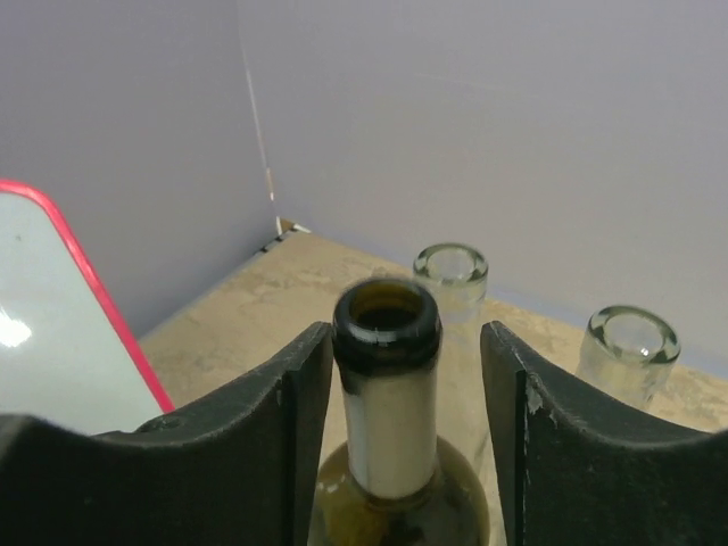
The distance between the lens and the point at [403, 47] is forty-seven centimetres.
Checking the point at [315, 396] against the point at [428, 155], the farther from the camera turns out to be the point at [428, 155].
As far as I can tell, the point at [709, 173] is thirty-seven centimetres from the camera.
Given the point at [689, 239] and the point at [61, 399], the farther one from the lens is the point at [689, 239].
